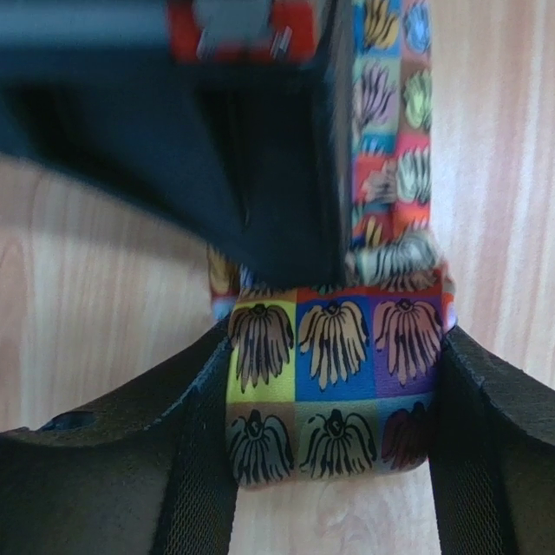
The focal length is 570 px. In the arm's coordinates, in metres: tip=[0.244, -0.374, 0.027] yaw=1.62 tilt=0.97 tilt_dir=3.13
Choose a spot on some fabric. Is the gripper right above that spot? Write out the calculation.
Fabric: pixel (330, 419)
Going straight down, the gripper lands at: (337, 320)
Gap right in the image ≈ -0.003 m
Gap up in the image ≈ -0.020 m
Image right, in the arm's axes = (cos(yaw), sin(yaw)) = (cos(1.62), sin(1.62)) = (-0.049, 0.999)
Image up, in the arm's axes = (-sin(yaw), cos(yaw)) = (-0.999, -0.049)
Move = gap right · image right + gap up · image up = -0.003 · (-0.049, 0.999) + (-0.020) · (-0.999, -0.049) = (0.020, -0.002) m
Goal = tip + move = (0.244, -0.374) + (0.020, -0.002) = (0.264, -0.376) m
Distance to move = √(0.020² + (-0.002)²) = 0.02010 m
Lined up (within 0.02 m)? 0.02010 ≥ 0.02, so no
